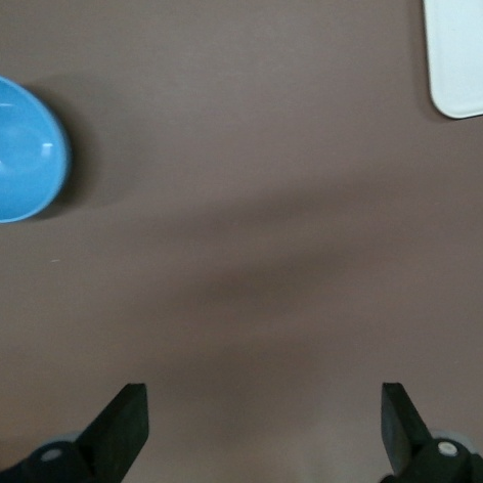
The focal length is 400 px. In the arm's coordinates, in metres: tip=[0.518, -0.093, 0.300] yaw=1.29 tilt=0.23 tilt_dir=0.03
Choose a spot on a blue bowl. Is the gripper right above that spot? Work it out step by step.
Blue bowl: at (13, 142)
Going straight down, the gripper lands at: (262, 216)
Offset right in the picture ≈ -0.246 m
Offset up in the picture ≈ 0.088 m
Picture right, in the arm's axes = (cos(yaw), sin(yaw)) = (cos(1.29), sin(1.29)) = (0.277, 0.961)
Picture up, in the arm's axes = (-sin(yaw), cos(yaw)) = (-0.961, 0.277)
Move = offset right × picture right + offset up × picture up = -0.246 × (0.277, 0.961) + 0.088 × (-0.961, 0.277) = (-0.153, -0.212) m
Goal = tip + move = (0.518, -0.093) + (-0.153, -0.212) = (0.365, -0.305) m
Distance to move = √((-0.153)² + (-0.212)²) = 0.261 m
Lined up (within 0.02 m)? 0.261 ≥ 0.02, so no
